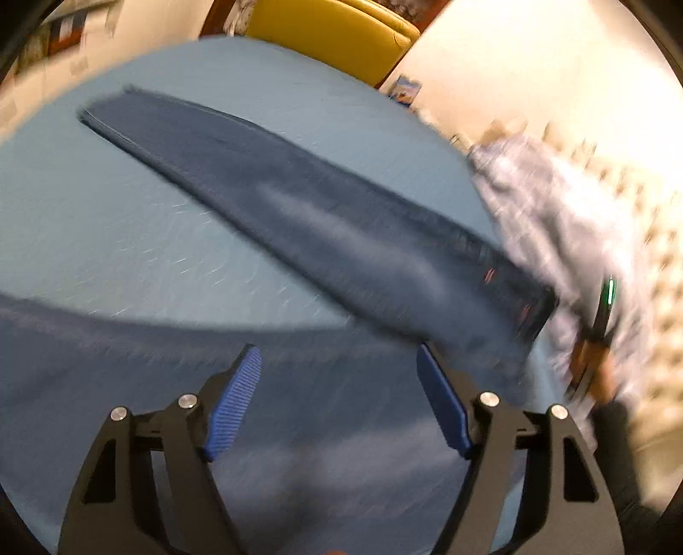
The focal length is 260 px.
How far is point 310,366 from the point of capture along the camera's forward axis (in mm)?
232

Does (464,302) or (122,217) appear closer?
(122,217)

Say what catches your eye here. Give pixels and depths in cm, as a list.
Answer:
- jeans [333,222]: 34.7 cm
- pale patterned cloth [555,222]: 62.1 cm

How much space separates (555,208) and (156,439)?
992 millimetres

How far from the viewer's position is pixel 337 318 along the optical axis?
28.1 centimetres

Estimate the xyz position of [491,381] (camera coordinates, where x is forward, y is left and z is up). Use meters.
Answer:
(0.337, -0.229, -0.154)

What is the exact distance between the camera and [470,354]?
0.342 metres

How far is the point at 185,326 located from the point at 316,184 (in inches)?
10.75

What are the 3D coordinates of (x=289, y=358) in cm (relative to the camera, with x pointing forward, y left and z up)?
(22.7, 4.7, -6.9)

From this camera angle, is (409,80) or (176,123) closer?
(176,123)

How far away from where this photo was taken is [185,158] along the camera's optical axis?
0.273m

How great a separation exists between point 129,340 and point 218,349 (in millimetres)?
80

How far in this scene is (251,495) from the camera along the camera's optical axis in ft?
0.485

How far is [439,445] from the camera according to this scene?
0.250 meters

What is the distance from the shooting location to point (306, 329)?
0.251 meters

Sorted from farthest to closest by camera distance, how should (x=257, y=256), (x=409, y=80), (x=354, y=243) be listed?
(x=409, y=80), (x=354, y=243), (x=257, y=256)

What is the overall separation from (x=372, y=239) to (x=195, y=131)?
317 millimetres

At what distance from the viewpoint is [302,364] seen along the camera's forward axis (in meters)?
0.230
